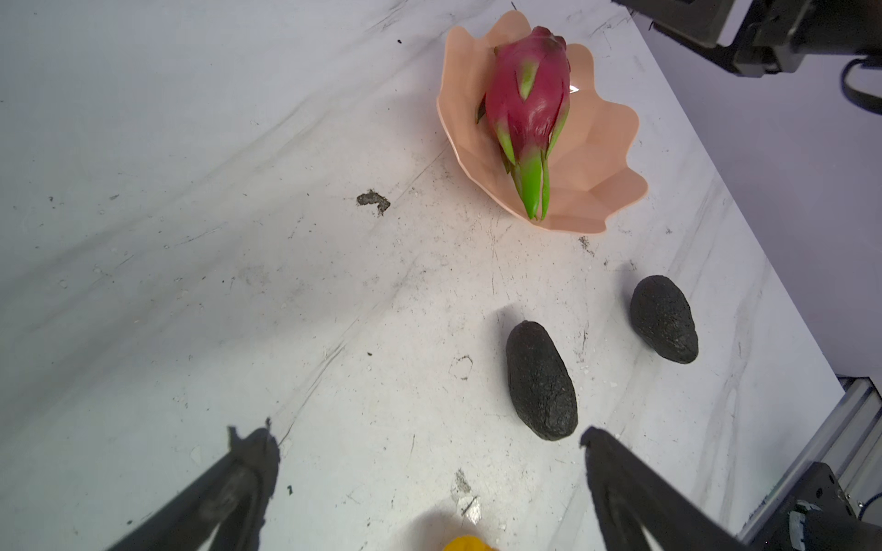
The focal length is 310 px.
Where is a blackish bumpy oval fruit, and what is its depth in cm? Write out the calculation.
Pixel: (540, 385)
Opposite edges: (509, 392), (566, 371)
Apparent span = sqrt((566 - 509)^2 + (392 - 371)^2) = 61 px
Actual span ≈ 5.0 cm
Depth = focal length * actual span / apparent span = 310 * 5.0 / 61 = 25.4 cm
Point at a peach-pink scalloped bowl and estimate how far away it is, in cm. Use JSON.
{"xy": [595, 186], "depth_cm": 35.7}
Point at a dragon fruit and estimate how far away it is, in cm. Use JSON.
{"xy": [525, 104], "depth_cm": 28.8}
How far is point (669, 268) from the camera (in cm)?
40.4
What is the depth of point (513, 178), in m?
0.306
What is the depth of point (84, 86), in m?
0.252
